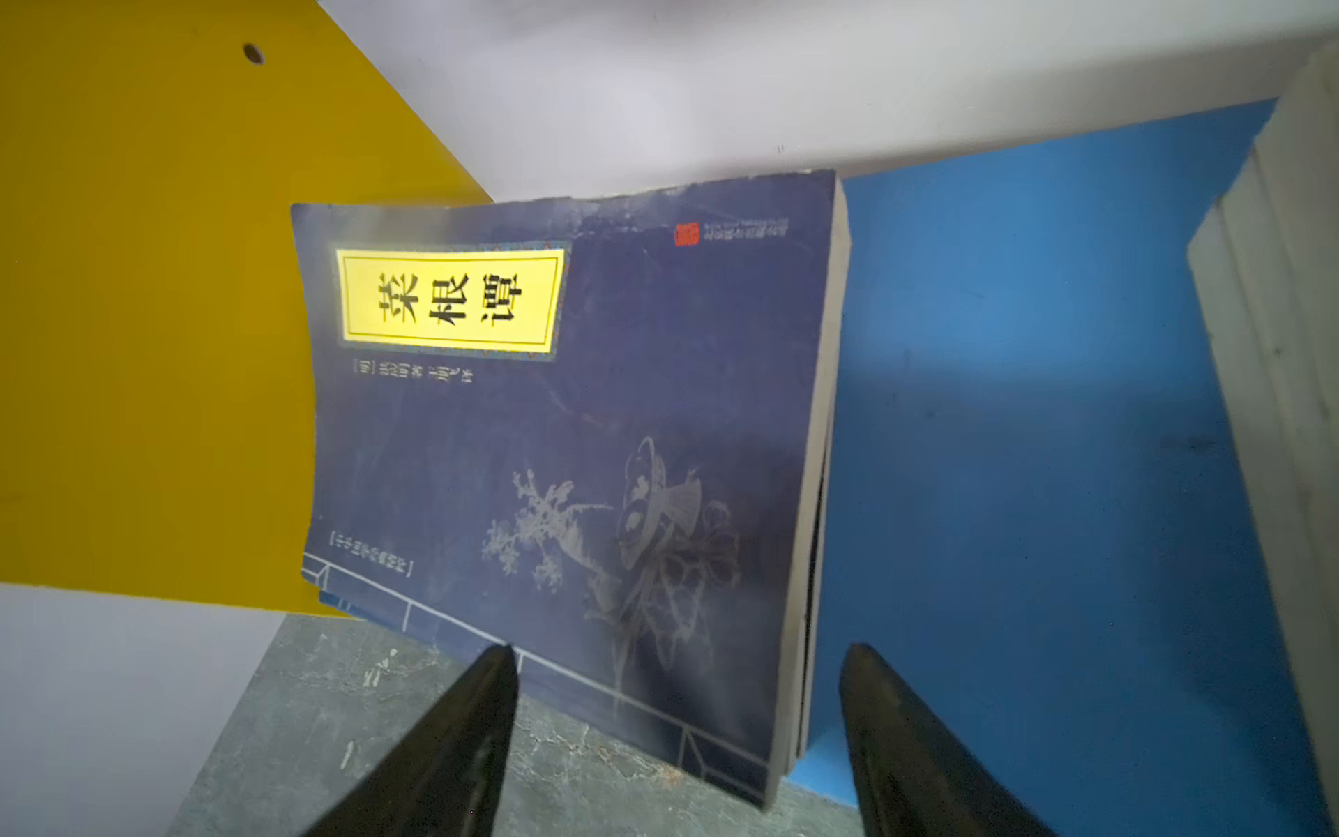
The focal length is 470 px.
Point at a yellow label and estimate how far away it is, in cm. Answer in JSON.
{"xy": [448, 300], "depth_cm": 16.2}
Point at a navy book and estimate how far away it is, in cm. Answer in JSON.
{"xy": [574, 364], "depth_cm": 13.8}
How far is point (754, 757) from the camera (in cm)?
9.5
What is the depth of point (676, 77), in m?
0.358
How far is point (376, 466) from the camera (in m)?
0.167
